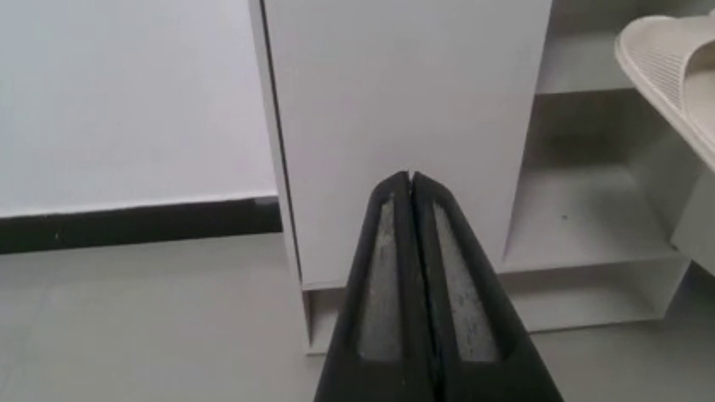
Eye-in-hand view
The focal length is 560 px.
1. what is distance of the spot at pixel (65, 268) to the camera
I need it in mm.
around 784 mm
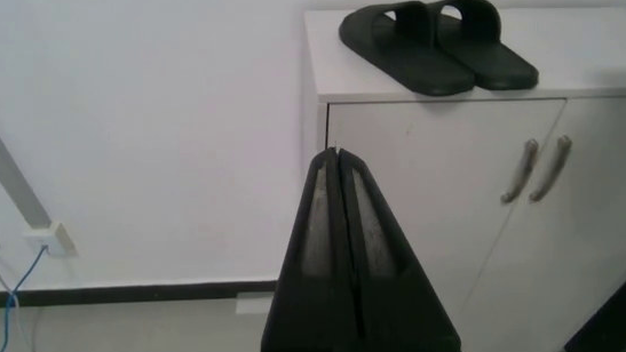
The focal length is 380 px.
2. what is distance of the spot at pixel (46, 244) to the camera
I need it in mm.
around 722 mm
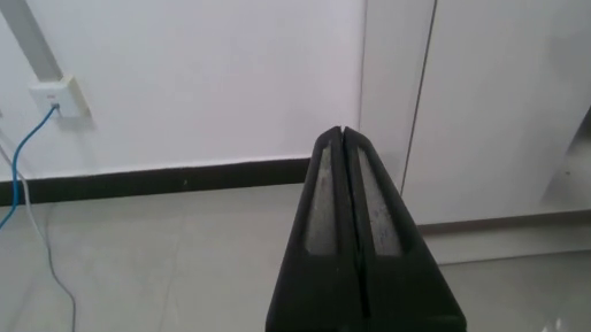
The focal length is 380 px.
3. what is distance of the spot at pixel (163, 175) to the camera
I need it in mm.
around 738 mm
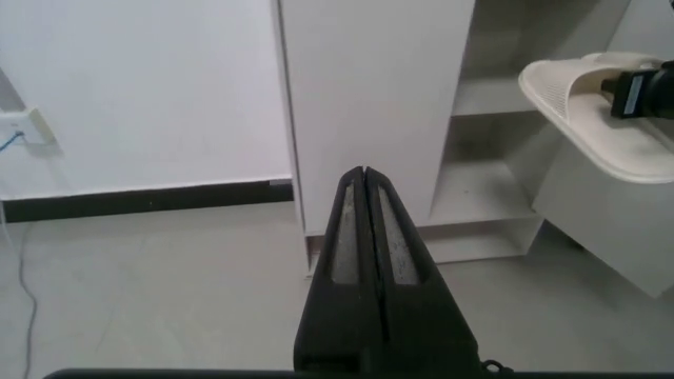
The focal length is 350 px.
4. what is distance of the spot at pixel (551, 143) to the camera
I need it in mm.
around 566 mm
